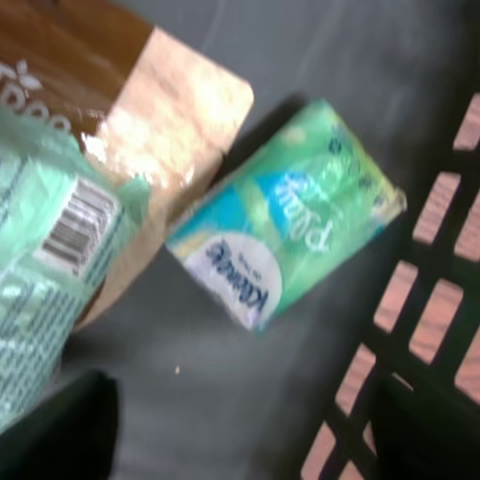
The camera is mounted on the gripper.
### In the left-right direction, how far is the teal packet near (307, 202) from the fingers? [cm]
2.3 centimetres right.

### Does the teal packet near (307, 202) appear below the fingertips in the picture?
No.

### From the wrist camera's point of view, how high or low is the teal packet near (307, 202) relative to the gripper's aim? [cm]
2.2 centimetres up.

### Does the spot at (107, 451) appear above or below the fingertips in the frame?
Below.

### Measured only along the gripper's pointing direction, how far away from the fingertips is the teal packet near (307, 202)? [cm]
6.0 centimetres.

